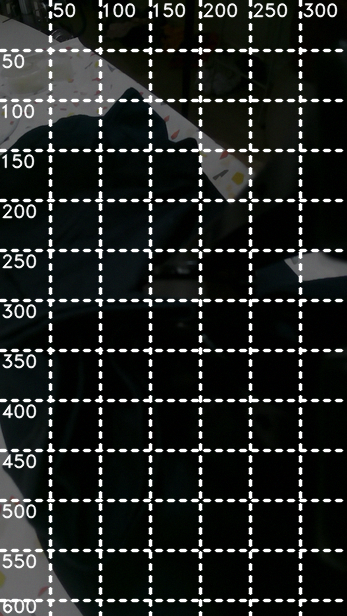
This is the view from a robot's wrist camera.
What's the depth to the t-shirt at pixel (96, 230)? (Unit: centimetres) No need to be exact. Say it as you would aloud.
nineteen centimetres

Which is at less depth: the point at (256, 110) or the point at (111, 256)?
the point at (111, 256)

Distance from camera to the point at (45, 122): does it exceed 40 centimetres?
nope

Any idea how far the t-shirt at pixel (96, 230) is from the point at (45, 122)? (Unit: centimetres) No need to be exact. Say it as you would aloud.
twenty-one centimetres

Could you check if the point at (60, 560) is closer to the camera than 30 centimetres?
yep

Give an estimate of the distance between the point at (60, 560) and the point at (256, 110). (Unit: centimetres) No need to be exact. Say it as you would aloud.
one hundred seventy-seven centimetres

